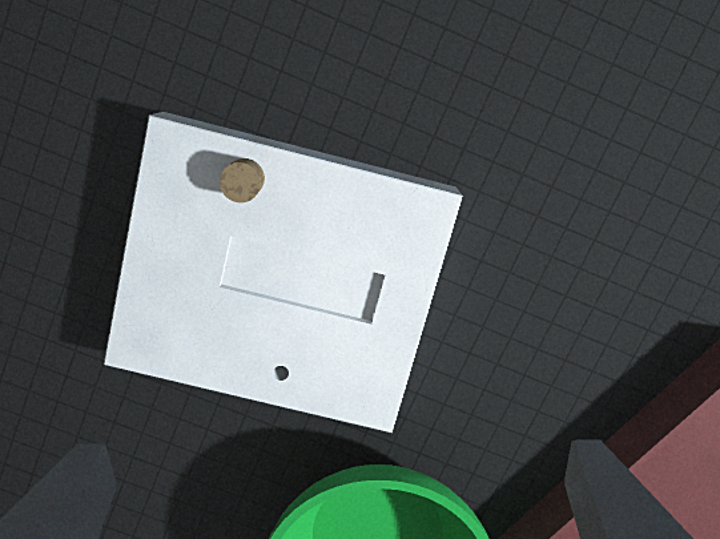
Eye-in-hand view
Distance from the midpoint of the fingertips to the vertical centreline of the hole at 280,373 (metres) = 0.05
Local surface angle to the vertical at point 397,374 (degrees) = 90
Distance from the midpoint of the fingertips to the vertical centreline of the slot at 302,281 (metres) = 0.02
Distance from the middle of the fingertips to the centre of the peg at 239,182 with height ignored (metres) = 0.05
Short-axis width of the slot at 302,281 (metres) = 0.02
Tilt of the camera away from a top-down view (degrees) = 17
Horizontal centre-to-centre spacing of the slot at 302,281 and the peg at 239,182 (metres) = 0.05
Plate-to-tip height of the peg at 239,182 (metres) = 0.01
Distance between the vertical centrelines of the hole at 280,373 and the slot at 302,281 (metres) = 0.04
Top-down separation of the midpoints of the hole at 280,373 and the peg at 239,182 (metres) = 0.08
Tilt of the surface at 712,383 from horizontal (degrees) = 89
